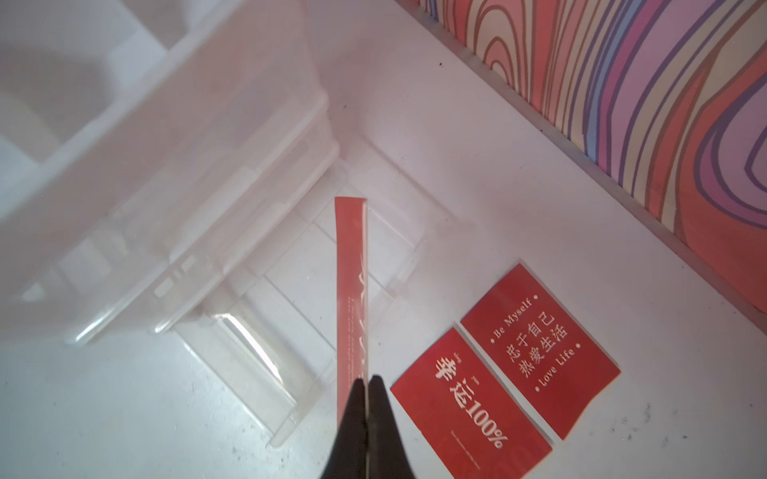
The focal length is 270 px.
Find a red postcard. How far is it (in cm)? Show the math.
Pixel: (483, 436)
Edges: (432, 447), (503, 388)
Apparent size = sqrt((503 - 432)**2 + (447 - 388)**2) = 92 px
Physical size ~ 9.4 cm
Depth = focal length * physical size / apparent size = 270 * 9.4 / 92 = 27.6 cm
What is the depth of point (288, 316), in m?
0.306
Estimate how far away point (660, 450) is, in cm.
27.2
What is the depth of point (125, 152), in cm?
12.5
